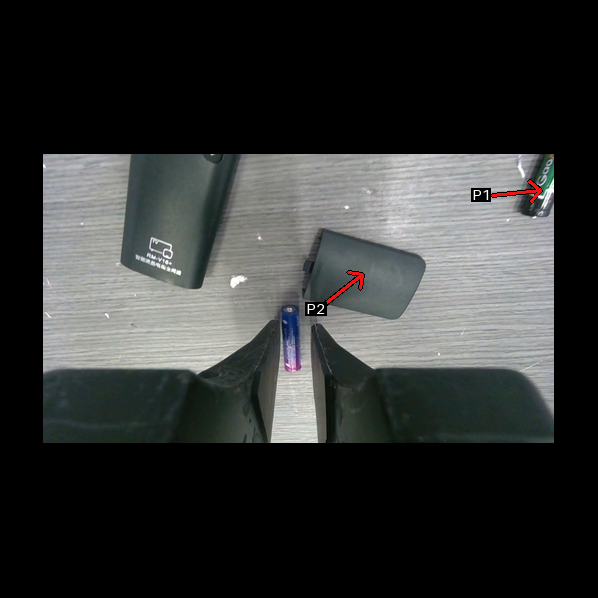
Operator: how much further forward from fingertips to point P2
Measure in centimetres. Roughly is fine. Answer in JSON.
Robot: {"result_cm": 1}
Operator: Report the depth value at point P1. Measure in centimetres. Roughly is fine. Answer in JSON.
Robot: {"result_cm": 11}
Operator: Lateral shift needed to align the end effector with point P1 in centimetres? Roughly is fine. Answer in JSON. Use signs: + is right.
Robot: {"right_cm": 11}
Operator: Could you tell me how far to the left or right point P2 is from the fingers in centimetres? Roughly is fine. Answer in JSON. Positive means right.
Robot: {"right_cm": 3}
